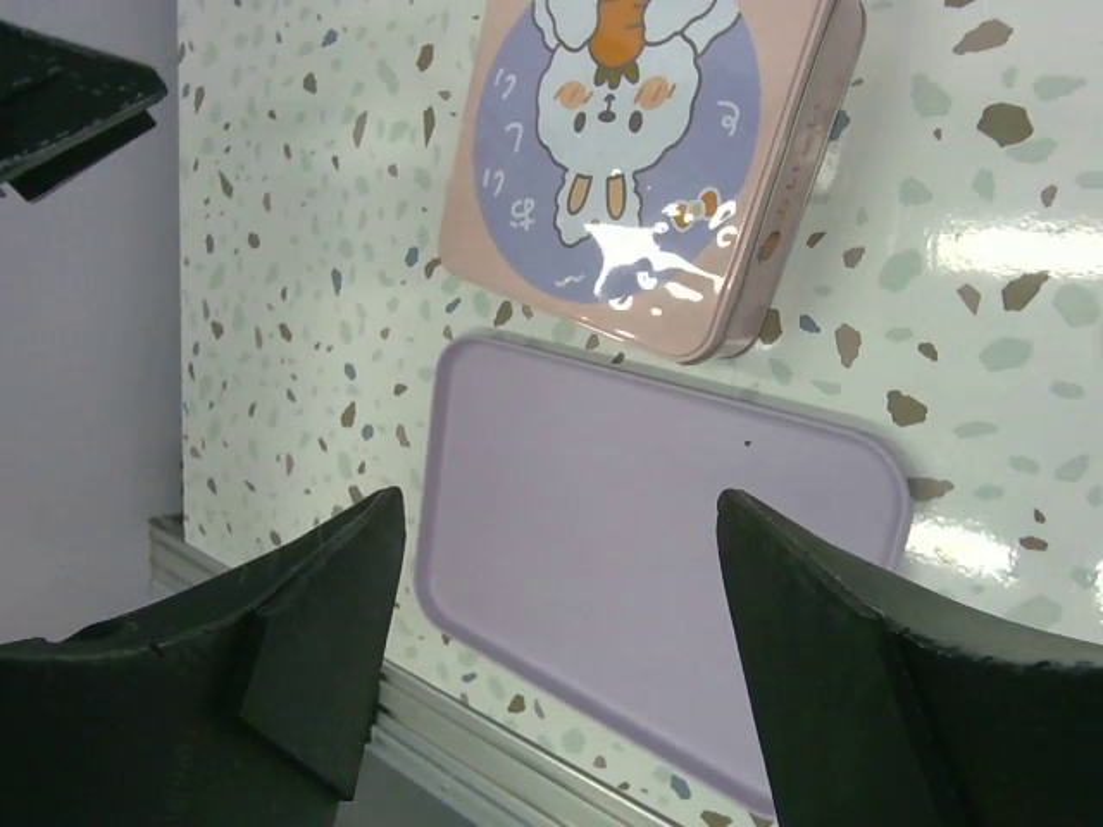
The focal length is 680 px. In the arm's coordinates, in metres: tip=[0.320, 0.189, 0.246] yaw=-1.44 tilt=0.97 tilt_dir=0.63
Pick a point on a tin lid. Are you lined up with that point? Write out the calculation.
Tin lid: at (626, 121)
Spot straight below the gripper: (828, 433)
Error right in the picture ~ -0.078 m
Error up in the picture ~ 0.148 m
Picture right, in the arm's axes = (cos(yaw), sin(yaw)) = (cos(-1.44), sin(-1.44)) = (0.130, -0.991)
Picture up, in the arm's axes = (-sin(yaw), cos(yaw)) = (0.991, 0.130)
Move = error right * picture right + error up * picture up = -0.078 * (0.130, -0.991) + 0.148 * (0.991, 0.130) = (0.137, 0.097) m
Goal = tip + move = (0.320, 0.189) + (0.137, 0.097) = (0.457, 0.286) m
Distance to move = sqrt(0.137**2 + 0.097**2) = 0.168 m
Lined up (within 0.02 m)? 0.168 >= 0.02, so no
